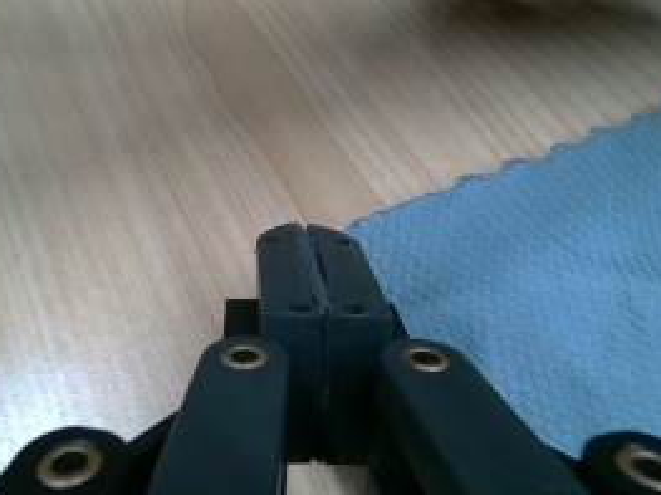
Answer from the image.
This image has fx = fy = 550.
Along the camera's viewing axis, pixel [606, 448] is 6.2 cm out.
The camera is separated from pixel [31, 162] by 13.8 cm.
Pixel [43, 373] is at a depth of 11.2 cm.
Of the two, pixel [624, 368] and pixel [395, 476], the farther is pixel [624, 368].
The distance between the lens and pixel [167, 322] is 12.2 cm.
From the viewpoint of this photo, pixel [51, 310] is 11.9 cm away.
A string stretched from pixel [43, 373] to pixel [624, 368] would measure 13.1 cm.
